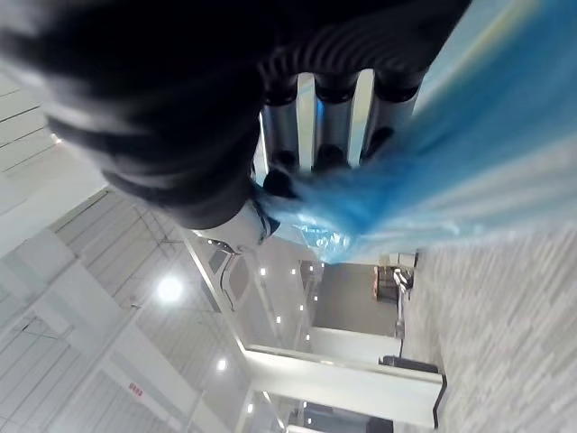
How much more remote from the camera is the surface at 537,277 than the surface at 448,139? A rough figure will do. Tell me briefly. Roughly 1247 mm.
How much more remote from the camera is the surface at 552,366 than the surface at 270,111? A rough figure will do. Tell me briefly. Roughly 1110 mm.
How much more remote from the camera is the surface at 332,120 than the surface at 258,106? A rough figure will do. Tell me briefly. Roughly 25 mm.
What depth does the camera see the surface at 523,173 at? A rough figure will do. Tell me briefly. The depth is 73 mm.
